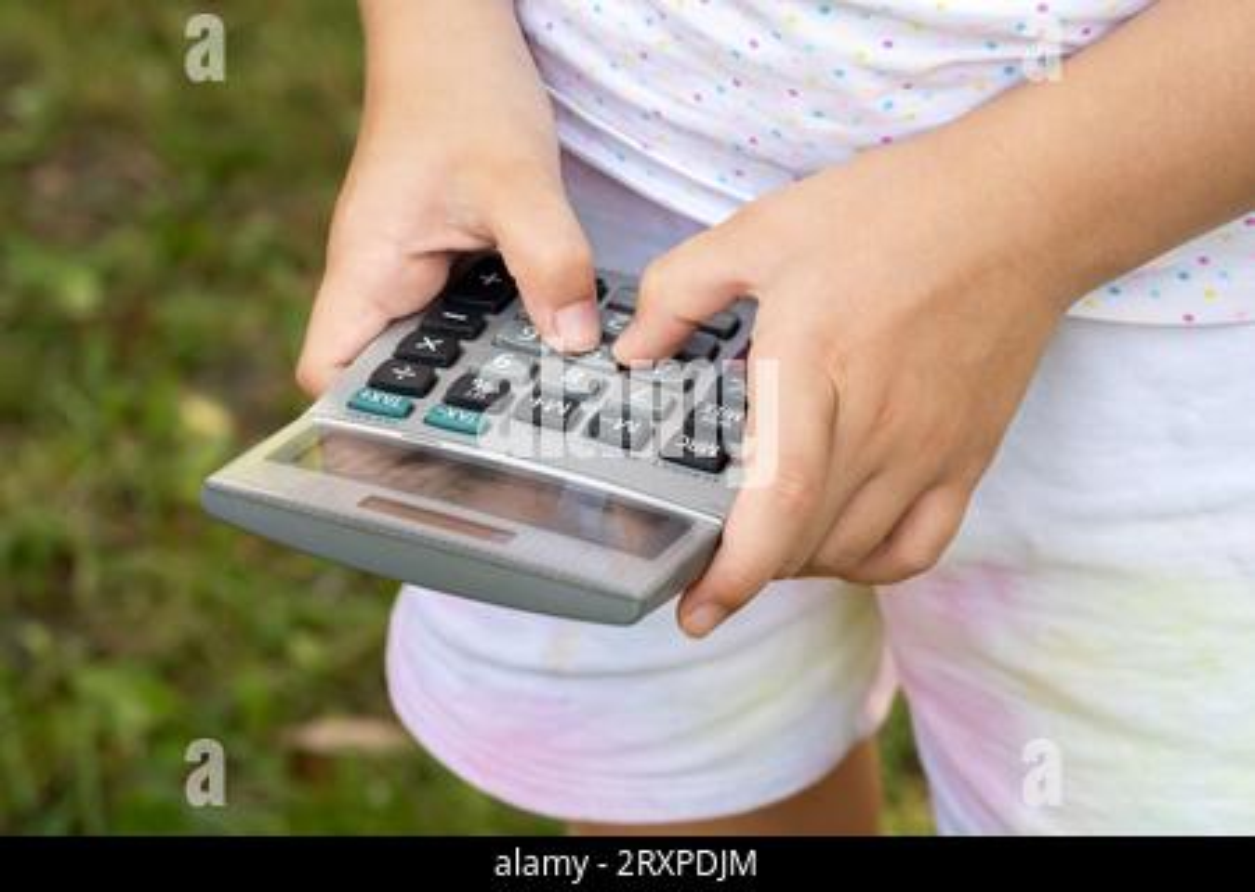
How far into the scene is the point at [486, 675], counting from the camera?
(A) 31 in
(B) 18 in
(C) 53 in
A

How far into the scene is the calculator display screen @ [489, 491], counting from the camera?
(A) 54 in
(B) 25 in
(C) 118 in
(D) 256 in
B

How far into the scene is the number button @ [640, 400], counting from the camera?
(A) 13 in
(B) 50 in
(C) 26 in
(D) 7 in
C

How far into the scene is the calculator @ [508, 455], counting from the camera?
(A) 16 in
(B) 25 in
(C) 41 in
B

How far into the scene is the point at [846, 341], counting from the camera?
(A) 24 in
(B) 15 in
A

How far into the scene is the point at [1094, 645], counting from the camera?
(A) 28 in
(B) 48 in
(C) 9 in
(D) 16 in
A

Tell me the distance from the camera to the point at [729, 765].
(A) 16 in
(B) 31 in
B

Can you estimate how far the point at [1094, 645] is from the calculator @ [508, 455]?
(A) 3 in
(B) 6 in
B

